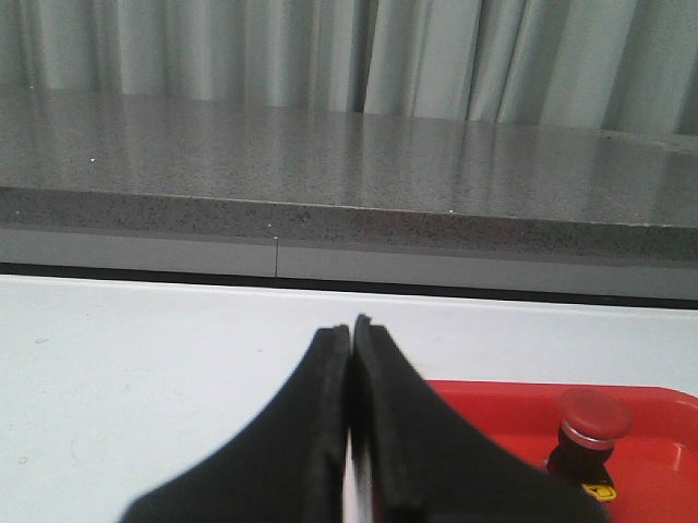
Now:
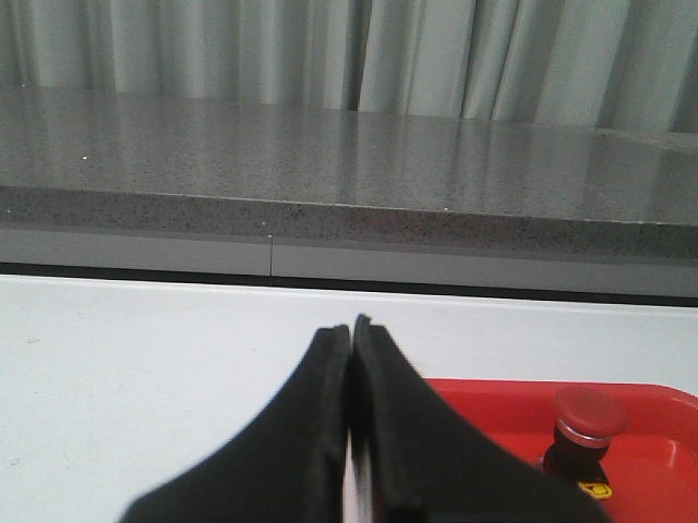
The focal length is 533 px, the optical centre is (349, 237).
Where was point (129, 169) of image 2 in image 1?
[136, 171]
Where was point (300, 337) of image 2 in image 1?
[301, 337]
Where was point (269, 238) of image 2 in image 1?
[275, 239]
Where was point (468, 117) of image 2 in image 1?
[474, 119]
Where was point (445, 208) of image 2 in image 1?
[450, 210]
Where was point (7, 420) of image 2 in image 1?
[15, 419]
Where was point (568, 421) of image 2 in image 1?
[573, 423]
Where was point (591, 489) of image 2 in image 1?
[595, 491]
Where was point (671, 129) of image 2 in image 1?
[677, 131]
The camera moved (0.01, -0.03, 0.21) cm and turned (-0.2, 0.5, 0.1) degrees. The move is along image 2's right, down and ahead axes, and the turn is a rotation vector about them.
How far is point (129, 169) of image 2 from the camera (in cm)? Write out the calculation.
Same point in image 1: (136, 171)
Lens distortion: small
Without the rotation = (136, 171) rotated by (0.2, -0.5, -0.1) degrees = (130, 169)
Parallax in x = 130 - 129 = 1 px, too small to triangulate
Depth ≈ 60.3 cm
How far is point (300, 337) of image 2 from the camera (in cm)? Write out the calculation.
Same point in image 1: (301, 337)
Lens distortion: small
Without the rotation = (301, 337) rotated by (0.2, -0.5, -0.1) degrees = (297, 335)
Parallax in x = 297 - 300 = -3 px, too small to triangulate
Depth ≈ 48.9 cm
